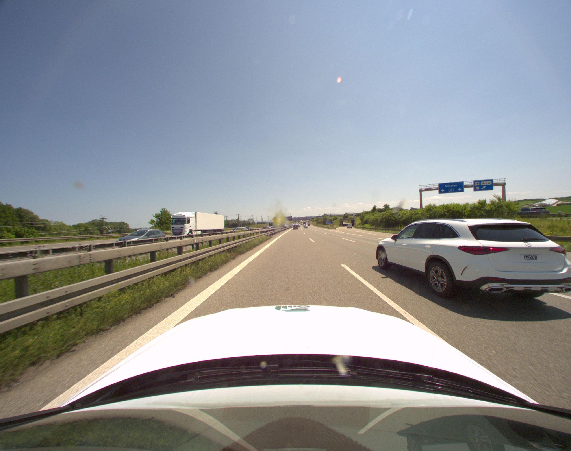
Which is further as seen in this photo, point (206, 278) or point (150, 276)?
point (206, 278)

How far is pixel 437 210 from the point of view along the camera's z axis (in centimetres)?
3287

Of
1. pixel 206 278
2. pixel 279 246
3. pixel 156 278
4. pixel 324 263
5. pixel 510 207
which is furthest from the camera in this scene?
pixel 510 207

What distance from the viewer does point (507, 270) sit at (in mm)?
3052

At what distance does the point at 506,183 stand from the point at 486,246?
65247 millimetres

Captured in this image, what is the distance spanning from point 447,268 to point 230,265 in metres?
6.81

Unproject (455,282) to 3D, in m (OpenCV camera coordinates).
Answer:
(3.15, 1.09, 4.05)

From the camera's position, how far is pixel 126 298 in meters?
3.45

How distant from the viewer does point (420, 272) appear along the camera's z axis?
5206 mm

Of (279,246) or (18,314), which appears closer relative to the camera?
(18,314)

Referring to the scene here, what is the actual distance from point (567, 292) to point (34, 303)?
255 inches

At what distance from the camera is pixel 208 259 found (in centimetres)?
776

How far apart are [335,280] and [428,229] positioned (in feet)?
8.56

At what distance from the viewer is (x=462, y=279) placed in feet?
12.9

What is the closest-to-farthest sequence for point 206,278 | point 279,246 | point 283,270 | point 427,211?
1. point 206,278
2. point 283,270
3. point 279,246
4. point 427,211

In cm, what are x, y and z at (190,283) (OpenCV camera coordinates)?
(-265, 158, 573)

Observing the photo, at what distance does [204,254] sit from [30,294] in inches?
193

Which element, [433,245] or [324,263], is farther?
[324,263]

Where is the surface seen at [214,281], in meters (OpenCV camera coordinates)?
(-2.07, 1.55, 5.87)

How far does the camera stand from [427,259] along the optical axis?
16.0ft

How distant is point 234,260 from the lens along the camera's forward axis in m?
9.57

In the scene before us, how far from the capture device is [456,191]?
5096 cm

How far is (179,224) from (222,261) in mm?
27889
